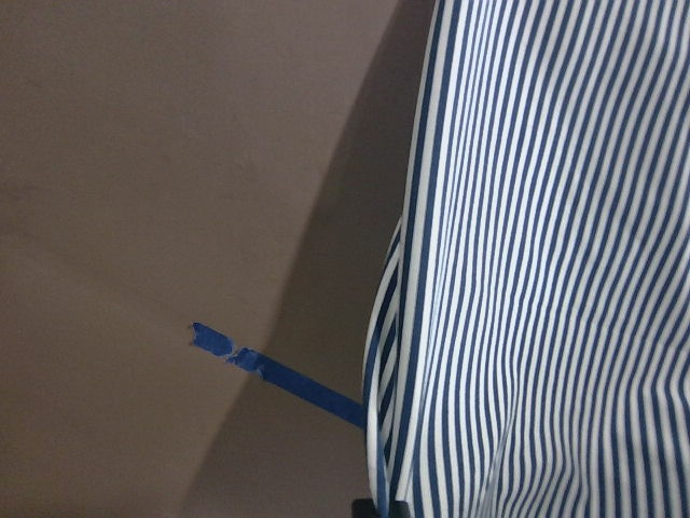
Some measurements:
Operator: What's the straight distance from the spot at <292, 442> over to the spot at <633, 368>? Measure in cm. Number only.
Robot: 15.7
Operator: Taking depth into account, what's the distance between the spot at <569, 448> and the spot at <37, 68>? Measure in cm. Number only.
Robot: 28.1
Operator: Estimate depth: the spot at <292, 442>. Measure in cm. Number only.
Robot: 23.3
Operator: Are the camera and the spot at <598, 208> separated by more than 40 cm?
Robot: No.
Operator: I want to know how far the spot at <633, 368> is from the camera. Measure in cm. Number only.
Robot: 22.3
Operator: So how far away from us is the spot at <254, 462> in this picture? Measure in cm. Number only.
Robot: 23.2
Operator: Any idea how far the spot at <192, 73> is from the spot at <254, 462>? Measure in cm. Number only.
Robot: 17.7
